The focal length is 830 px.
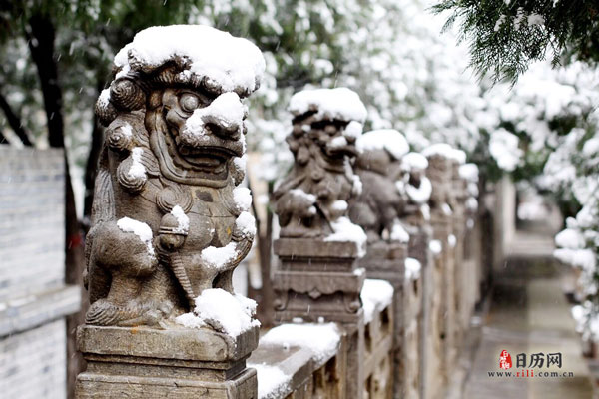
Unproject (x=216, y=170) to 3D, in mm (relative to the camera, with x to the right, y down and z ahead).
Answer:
(-304, -107, 3020)

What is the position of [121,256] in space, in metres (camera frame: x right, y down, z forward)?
(-0.60, 0.19, 2.80)

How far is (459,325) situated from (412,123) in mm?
3324

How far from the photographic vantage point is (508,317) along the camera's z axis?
18094 millimetres

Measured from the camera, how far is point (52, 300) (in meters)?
8.77

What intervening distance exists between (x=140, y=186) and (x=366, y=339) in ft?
11.4

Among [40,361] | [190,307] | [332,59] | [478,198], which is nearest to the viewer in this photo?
[190,307]

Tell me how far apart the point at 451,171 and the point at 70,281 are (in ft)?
20.5

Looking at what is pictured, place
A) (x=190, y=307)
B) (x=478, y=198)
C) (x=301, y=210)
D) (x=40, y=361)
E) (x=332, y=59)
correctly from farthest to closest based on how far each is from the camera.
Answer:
1. (x=478, y=198)
2. (x=332, y=59)
3. (x=40, y=361)
4. (x=301, y=210)
5. (x=190, y=307)

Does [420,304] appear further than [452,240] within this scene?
No

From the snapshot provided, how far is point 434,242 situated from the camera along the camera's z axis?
33.3 feet

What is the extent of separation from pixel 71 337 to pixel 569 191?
8.44m

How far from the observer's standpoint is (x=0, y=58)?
10.7 m

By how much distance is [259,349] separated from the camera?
4.34 meters

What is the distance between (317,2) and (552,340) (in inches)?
329

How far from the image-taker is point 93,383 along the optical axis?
2910 mm

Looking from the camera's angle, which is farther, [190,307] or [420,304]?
[420,304]

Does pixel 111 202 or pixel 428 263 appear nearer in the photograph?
pixel 111 202

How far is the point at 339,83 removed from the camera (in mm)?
11422

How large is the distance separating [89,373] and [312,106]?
249cm

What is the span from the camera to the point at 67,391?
8531 millimetres

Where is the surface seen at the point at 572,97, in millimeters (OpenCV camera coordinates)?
(3431, -1286, 10398)

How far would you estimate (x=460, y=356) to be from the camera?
13.0 meters
